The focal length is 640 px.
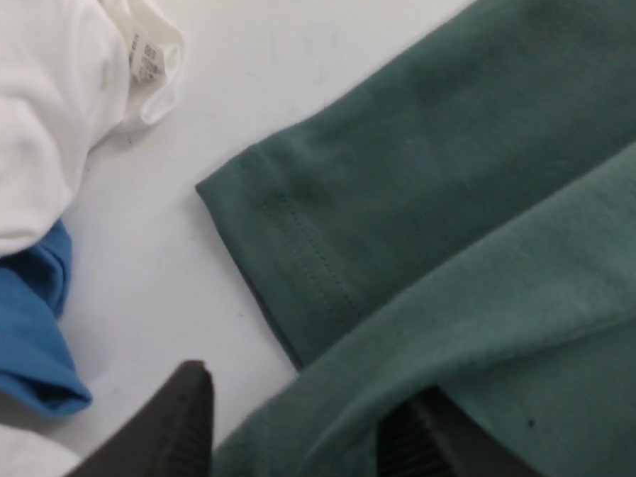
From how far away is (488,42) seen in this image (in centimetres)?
18.4

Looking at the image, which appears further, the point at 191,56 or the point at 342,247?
the point at 191,56

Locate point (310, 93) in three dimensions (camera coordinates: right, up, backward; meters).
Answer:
(-0.003, 0.045, -0.202)

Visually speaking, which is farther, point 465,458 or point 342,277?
point 342,277

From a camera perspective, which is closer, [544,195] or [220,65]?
[544,195]

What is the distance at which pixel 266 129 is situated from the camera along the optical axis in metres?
0.20

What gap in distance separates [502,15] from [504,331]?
105mm

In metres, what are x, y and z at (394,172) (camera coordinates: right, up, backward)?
(0.021, 0.018, -0.181)

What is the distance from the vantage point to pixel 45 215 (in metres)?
0.19

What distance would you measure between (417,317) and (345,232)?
0.208 ft

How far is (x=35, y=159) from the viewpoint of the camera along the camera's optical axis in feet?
0.63

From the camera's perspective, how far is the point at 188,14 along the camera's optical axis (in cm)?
22.2

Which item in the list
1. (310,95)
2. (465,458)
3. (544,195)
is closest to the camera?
(465,458)

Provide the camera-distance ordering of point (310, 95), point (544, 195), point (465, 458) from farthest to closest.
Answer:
point (310, 95) → point (544, 195) → point (465, 458)

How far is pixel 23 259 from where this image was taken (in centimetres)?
19.5

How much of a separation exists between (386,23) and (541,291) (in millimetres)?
109

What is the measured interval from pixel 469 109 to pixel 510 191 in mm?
27

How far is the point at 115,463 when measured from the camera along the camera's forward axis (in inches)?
3.09

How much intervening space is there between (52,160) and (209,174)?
4.8 centimetres

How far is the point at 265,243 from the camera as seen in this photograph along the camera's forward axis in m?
0.19

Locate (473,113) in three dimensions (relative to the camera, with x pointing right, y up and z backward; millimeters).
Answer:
(43, 34, -179)

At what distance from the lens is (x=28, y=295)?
19.1cm

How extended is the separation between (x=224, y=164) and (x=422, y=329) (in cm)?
10.2
